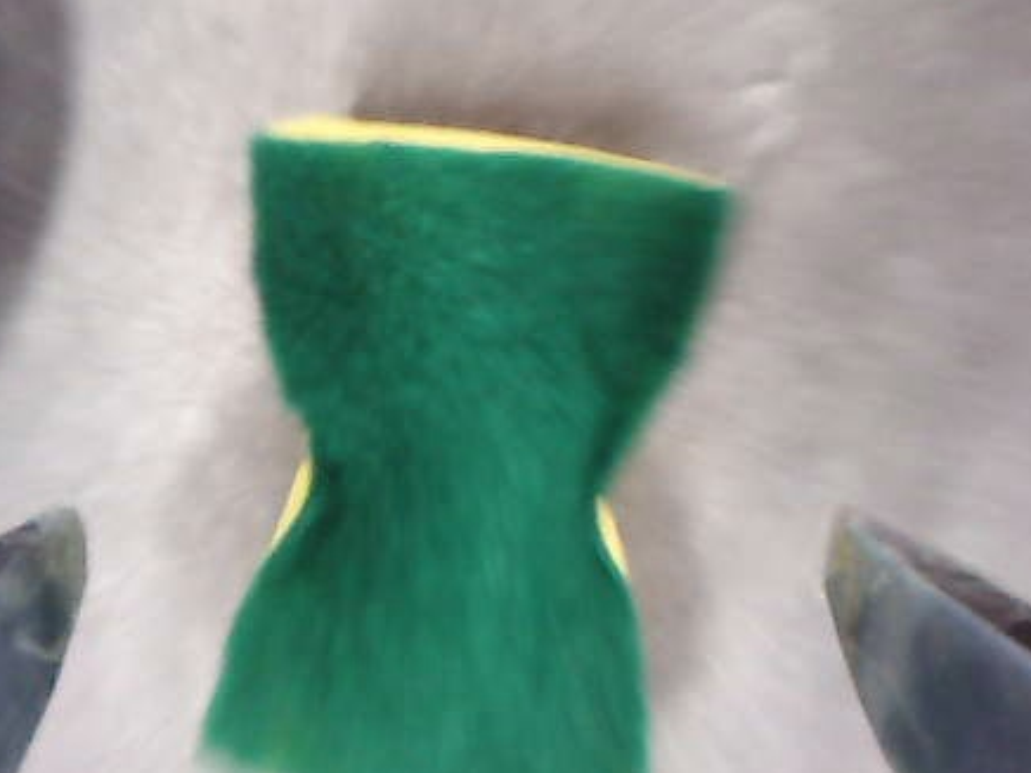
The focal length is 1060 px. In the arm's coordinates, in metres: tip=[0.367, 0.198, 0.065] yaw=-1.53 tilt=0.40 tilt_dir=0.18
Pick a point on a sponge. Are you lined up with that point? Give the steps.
Sponge: at (457, 473)
Where the gripper would land: (465, 517)
Error right in the image ≈ -0.001 m
Error up in the image ≈ 0.006 m
Image right, in the arm's axes = (cos(yaw), sin(yaw)) = (cos(-1.53), sin(-1.53)) = (0.041, -0.999)
Image up, in the arm's axes = (-sin(yaw), cos(yaw)) = (0.999, 0.041)
Move = error right × image right + error up × image up = -0.001 × (0.041, -0.999) + 0.006 × (0.999, 0.041) = (0.006, 0.001) m
New position = tip + move = (0.367, 0.198) + (0.006, 0.001) = (0.373, 0.199) m
Length of the move = √(0.006² + 0.001²) = 0.006 m
Lined up (within 0.02 m)? 0.006 < 0.02, so yes
